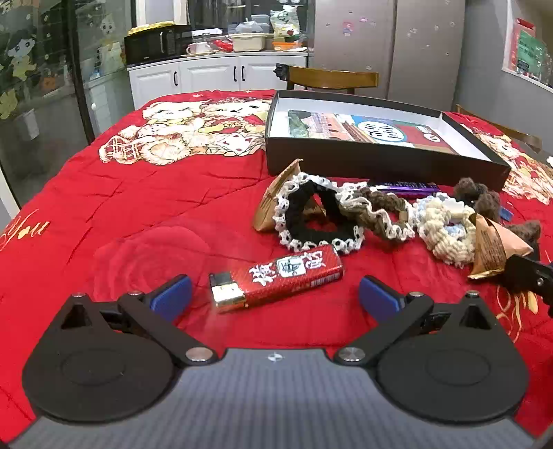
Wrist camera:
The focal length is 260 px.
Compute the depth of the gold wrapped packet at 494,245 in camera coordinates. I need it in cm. 13.8 centimetres.
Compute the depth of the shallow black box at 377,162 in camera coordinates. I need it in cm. 24.5 centimetres.
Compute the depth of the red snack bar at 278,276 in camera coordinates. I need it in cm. 15.1 centimetres.
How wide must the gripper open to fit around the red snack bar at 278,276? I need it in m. 0.022 metres.
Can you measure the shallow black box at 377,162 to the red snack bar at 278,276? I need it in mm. 165 millimetres.
